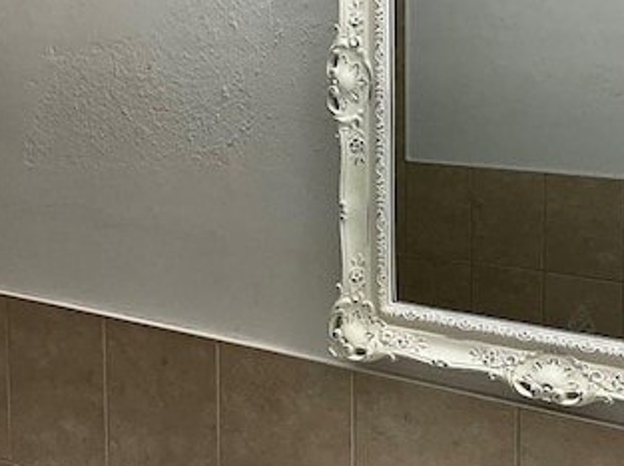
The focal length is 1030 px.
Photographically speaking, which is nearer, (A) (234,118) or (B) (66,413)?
(A) (234,118)

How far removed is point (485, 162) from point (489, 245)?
4.0 inches

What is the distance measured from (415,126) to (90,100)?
619mm

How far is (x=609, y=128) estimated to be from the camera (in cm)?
116

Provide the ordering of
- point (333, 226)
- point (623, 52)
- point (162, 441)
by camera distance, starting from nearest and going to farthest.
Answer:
point (623, 52), point (333, 226), point (162, 441)

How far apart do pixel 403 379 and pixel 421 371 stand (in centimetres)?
3

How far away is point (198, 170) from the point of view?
5.04 ft

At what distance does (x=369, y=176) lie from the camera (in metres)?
1.30

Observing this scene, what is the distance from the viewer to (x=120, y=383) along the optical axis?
66.7 inches

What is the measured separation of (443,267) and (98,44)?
2.30ft

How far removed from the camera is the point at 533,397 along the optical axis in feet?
3.95

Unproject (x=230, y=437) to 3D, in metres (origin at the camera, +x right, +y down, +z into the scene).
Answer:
(-0.12, 0.30, 1.56)

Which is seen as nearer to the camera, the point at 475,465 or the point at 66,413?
the point at 475,465

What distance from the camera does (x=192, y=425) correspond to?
1.61 metres

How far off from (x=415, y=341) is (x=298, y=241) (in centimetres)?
24

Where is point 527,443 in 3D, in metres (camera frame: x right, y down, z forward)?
(0.26, 0.26, 1.28)

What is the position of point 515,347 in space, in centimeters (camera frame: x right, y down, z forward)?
(24, 13, 122)

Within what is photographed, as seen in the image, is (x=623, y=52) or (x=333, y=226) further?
(x=333, y=226)

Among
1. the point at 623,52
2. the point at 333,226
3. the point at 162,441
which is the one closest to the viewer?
the point at 623,52

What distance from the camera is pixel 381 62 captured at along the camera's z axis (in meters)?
1.27

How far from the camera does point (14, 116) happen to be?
5.80 feet

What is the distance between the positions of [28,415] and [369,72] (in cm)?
95

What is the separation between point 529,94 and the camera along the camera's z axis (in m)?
1.21
